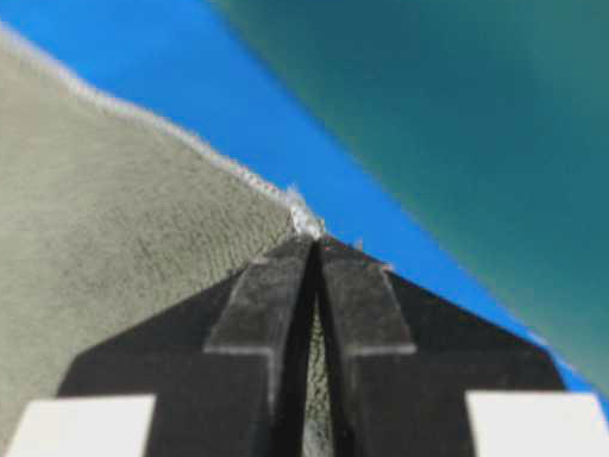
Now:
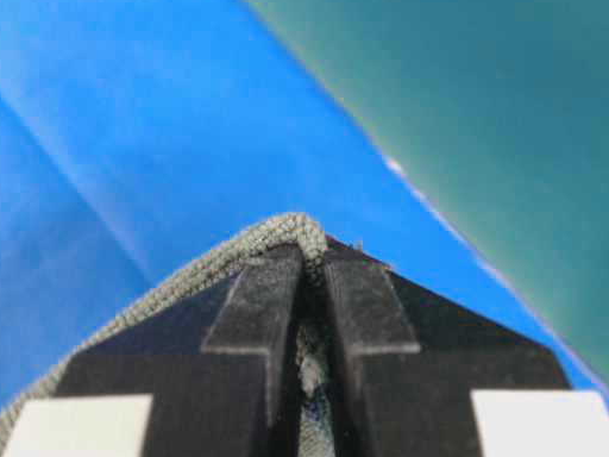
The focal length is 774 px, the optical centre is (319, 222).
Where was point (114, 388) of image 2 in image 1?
on the gripper
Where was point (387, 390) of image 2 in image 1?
on the gripper
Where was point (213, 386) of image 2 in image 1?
on the gripper
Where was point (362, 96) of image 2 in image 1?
[355, 121]
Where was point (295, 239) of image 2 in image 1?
moved
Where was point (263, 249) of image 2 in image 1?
moved
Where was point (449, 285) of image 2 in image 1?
[408, 230]
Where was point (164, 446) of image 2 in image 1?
on the gripper
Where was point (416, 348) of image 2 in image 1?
on the gripper
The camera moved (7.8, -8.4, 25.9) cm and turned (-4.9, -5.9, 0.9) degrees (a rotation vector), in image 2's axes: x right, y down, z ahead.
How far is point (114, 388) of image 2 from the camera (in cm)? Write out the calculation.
In image 1: it moves with the camera, so can't triangulate
Estimated depth ≈ 7.9 cm
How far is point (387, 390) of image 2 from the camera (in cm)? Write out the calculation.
In image 1: it moves with the camera, so can't triangulate
Estimated depth ≈ 8.3 cm
